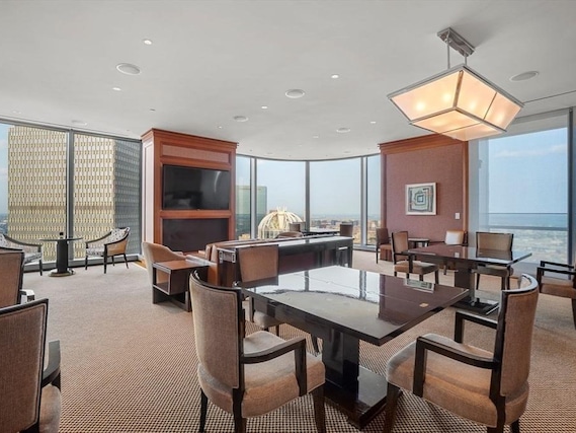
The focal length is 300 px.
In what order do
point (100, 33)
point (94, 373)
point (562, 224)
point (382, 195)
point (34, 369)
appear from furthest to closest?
1. point (382, 195)
2. point (562, 224)
3. point (100, 33)
4. point (94, 373)
5. point (34, 369)

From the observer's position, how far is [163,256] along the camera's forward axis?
13.4ft

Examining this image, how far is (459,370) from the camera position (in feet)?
5.19

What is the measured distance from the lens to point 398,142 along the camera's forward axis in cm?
754

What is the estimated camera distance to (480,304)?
394 cm

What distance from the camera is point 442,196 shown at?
689cm

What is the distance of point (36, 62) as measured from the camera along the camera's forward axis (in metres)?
3.41

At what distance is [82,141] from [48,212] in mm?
1642

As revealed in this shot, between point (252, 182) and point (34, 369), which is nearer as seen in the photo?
point (34, 369)

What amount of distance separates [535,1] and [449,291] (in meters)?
2.41

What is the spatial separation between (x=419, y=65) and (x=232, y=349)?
3602mm

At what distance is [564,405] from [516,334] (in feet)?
4.12

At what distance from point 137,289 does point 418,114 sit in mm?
4701

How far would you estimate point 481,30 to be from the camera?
2.84 m

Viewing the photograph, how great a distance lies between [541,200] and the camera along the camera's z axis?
545 cm

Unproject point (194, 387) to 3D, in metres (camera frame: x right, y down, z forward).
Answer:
(-0.67, 1.23, 2.19)

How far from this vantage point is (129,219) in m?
7.19

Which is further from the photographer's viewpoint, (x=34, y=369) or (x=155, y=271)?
(x=155, y=271)

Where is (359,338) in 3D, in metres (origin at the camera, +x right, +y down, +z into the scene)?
(0.34, 0.57, 1.44)

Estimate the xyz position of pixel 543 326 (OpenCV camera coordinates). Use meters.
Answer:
(2.81, 1.20, 3.38)

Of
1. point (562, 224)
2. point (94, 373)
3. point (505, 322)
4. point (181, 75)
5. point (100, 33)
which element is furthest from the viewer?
point (562, 224)

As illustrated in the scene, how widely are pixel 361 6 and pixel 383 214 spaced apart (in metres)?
6.11

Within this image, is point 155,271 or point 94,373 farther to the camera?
point 155,271
